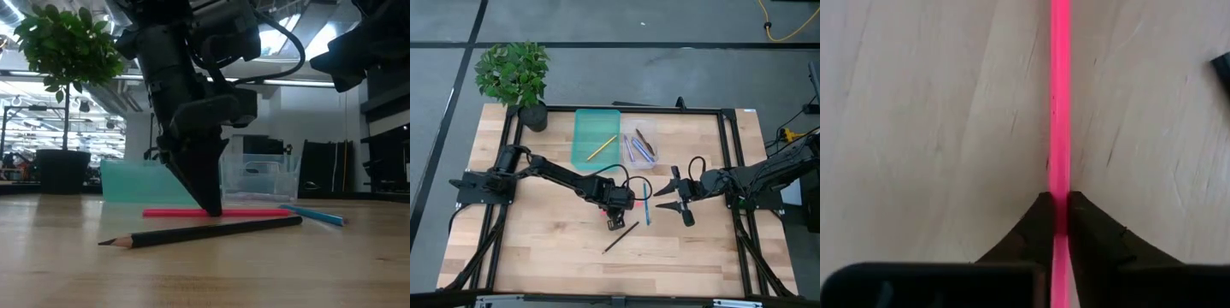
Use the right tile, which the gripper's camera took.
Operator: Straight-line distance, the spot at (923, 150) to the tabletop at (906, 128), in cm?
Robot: About 1.0 cm apart.
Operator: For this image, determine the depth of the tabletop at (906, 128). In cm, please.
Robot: I'd estimate 10.5 cm.
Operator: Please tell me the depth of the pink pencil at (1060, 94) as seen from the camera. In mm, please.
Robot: 102 mm or so.
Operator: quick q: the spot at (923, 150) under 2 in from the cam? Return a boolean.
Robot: false
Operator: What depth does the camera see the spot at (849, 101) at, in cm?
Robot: 10.4 cm or so.
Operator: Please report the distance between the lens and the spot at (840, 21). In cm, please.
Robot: The depth is 10.3 cm.
